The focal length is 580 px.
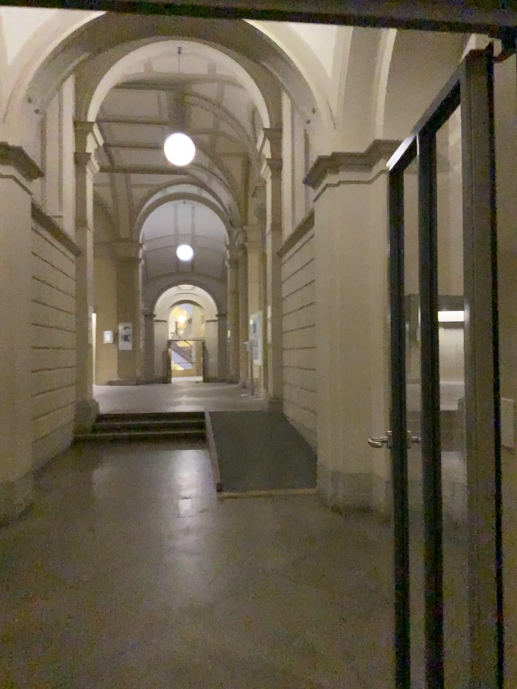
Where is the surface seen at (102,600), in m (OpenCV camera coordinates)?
(-0.86, 1.45, 3.17)

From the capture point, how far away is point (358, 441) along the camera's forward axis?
4.84 meters

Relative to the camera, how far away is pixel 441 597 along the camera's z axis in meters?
1.72

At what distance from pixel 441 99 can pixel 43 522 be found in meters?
4.34

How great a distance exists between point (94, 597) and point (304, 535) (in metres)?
1.62

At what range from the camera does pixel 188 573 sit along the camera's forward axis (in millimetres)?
3545

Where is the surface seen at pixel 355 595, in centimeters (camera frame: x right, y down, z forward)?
(55, 144, 320)

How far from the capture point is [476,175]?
139cm

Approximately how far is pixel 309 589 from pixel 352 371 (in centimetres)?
203

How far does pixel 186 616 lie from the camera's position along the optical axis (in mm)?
2973

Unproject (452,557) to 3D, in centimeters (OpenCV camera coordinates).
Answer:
(56, 63, 164)

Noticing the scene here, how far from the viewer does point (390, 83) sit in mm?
4711

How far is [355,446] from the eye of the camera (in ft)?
16.0

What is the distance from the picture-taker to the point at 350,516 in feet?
15.5

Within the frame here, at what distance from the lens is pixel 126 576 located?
3.51 m

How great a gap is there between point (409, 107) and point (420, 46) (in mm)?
509
